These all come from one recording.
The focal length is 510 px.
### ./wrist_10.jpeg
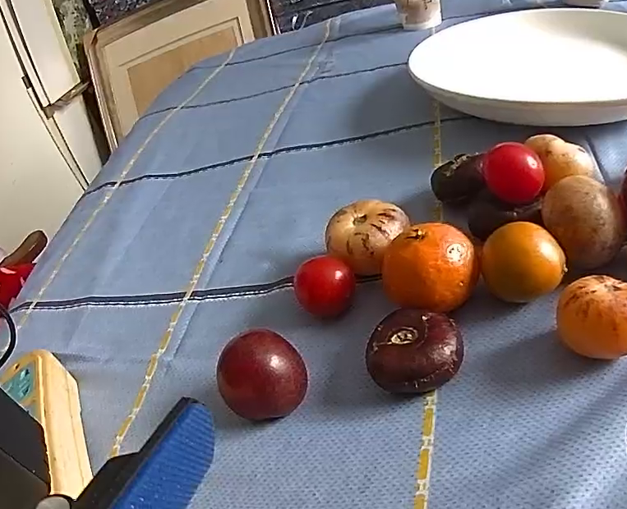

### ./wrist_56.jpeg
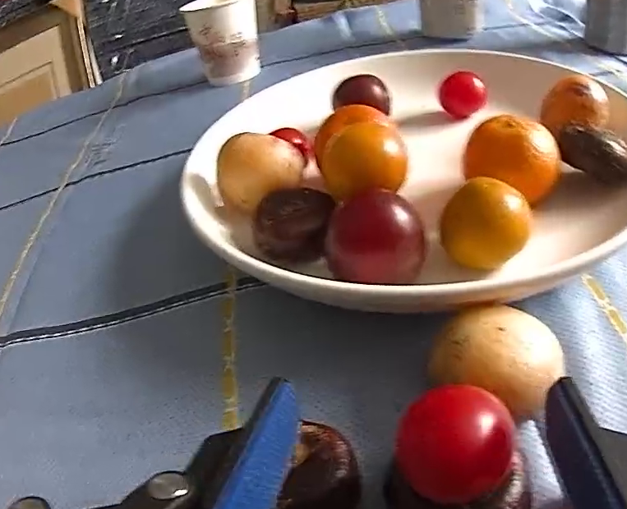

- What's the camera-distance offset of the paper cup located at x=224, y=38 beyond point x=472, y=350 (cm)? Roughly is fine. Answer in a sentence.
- The additional distance from the camera to the paper cup located at x=224, y=38, beyond point x=472, y=350, is 29cm.
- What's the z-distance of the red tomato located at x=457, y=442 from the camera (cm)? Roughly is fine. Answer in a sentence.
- The red tomato located at x=457, y=442 appears at a camera distance of 11cm.
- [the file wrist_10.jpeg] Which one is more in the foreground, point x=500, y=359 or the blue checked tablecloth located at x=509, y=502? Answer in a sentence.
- Of point x=500, y=359 and the blue checked tablecloth located at x=509, y=502, nearest the camera position is the blue checked tablecloth located at x=509, y=502.
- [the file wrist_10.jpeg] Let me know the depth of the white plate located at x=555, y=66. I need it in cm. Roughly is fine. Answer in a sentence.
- In camera coordinates, the white plate located at x=555, y=66 has a depth of 40cm.
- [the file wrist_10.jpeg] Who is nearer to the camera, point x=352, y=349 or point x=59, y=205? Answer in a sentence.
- The nearer to the camera, of point x=352, y=349 and point x=59, y=205, is point x=352, y=349.
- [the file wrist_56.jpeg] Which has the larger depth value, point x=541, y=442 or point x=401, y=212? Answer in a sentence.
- Between point x=401, y=212 and point x=541, y=442, the one that lies farther from the camera is point x=401, y=212.
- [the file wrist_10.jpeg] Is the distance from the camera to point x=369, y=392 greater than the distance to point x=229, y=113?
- no
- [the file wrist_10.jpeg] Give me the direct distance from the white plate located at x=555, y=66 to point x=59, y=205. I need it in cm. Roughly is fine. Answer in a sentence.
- The estimated distance from point x=59, y=205 to the white plate located at x=555, y=66 is 147cm.
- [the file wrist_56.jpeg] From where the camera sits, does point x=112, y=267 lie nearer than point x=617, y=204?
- no
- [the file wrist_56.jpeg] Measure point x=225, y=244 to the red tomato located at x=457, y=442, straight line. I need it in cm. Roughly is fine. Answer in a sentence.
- Point x=225, y=244 and the red tomato located at x=457, y=442 sit about 13cm from each other.
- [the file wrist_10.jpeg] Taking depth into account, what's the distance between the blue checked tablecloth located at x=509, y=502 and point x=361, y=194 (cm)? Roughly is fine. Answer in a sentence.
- From the blue checked tablecloth located at x=509, y=502 to point x=361, y=194 it is 23cm.
